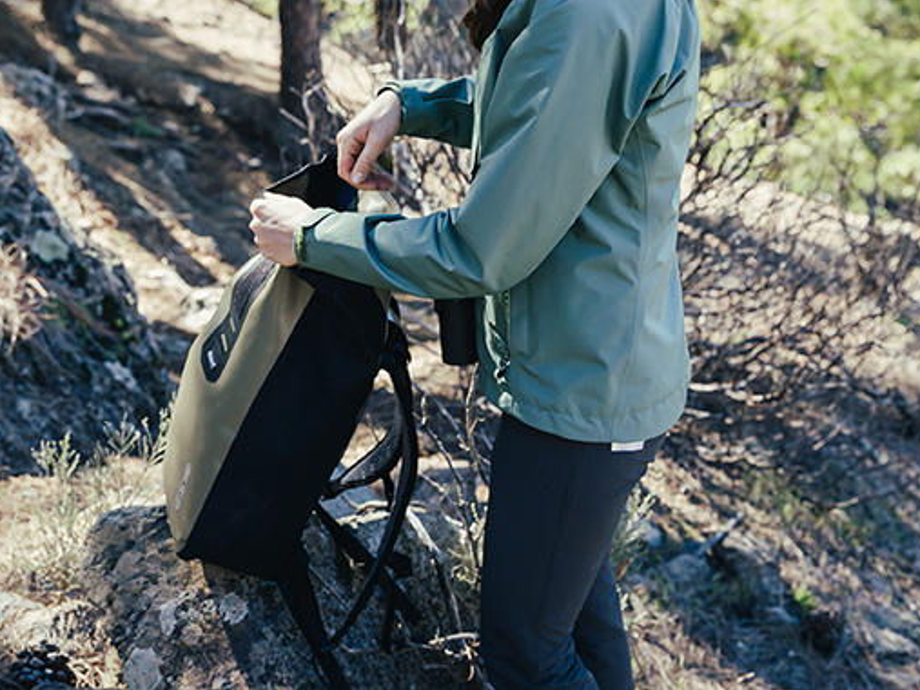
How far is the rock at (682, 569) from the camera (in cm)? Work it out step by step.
Edge pixels: (660, 568), (710, 568)
True size: about 18.9 cm
Apparent size = 710 - 660 = 50 px
Focal length: about 1070 px
Depth = focal length * true size / apparent size = 1070 * 18.9 / 50 = 404.5 cm
